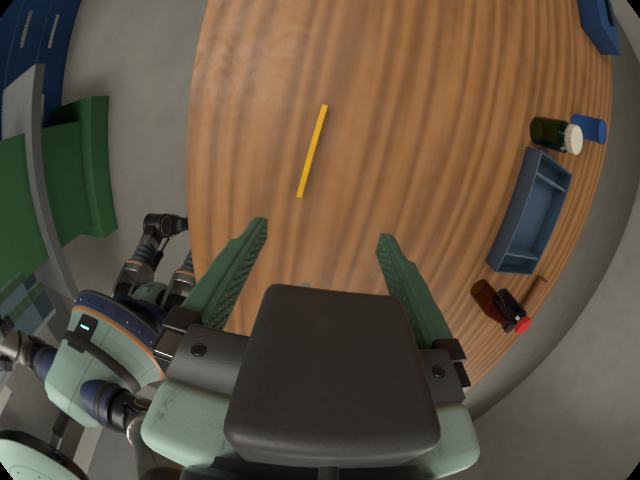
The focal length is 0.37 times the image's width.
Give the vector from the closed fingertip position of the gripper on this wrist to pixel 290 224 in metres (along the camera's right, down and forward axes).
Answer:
(-0.056, -0.025, 0.254)

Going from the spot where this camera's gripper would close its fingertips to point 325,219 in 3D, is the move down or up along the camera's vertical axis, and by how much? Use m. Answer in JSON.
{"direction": "up", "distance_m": 0.034}

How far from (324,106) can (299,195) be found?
15.2cm

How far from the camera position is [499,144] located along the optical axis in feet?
1.157

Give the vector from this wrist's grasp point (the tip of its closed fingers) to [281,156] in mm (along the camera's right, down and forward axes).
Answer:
(-65, -134, 196)

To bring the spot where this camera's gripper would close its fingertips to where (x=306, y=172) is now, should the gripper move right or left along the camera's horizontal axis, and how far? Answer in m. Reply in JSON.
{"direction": "left", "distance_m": 0.024}

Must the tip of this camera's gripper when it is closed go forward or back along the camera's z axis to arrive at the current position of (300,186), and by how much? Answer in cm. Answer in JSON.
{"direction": "forward", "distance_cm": 21.2}

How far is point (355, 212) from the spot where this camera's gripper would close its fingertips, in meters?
0.259

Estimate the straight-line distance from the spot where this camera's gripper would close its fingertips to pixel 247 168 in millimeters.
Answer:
265

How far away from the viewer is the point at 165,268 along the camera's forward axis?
153.3 centimetres

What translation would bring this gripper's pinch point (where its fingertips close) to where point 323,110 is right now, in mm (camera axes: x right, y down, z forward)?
(3, -196, 155)

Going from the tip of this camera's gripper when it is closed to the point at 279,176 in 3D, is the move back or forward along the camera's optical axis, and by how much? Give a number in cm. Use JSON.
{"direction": "forward", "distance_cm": 21.2}

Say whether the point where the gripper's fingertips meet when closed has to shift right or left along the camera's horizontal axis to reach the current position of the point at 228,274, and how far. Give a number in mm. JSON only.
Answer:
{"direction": "left", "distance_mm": 44}

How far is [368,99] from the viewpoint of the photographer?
0.324m

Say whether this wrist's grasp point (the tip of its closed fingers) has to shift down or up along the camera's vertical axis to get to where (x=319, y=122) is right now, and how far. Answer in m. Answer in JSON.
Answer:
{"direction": "up", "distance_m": 0.179}

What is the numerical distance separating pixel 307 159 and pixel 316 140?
0.034 m

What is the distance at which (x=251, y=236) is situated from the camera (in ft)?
0.445

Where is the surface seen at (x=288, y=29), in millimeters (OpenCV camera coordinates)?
(-50, -332, 263)

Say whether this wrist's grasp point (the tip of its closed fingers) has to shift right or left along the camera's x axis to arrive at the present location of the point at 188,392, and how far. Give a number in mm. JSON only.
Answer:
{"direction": "left", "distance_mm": 33}
